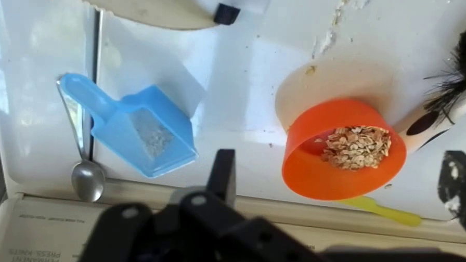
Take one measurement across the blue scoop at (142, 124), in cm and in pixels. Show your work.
True size ≈ 12.2 cm
Edges: (74, 74), (191, 161)
Size in the image = √((191 − 74)² + (161 − 74)²) = 146 px
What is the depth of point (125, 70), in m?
0.333
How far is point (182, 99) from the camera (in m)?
0.361
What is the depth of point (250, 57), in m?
0.332
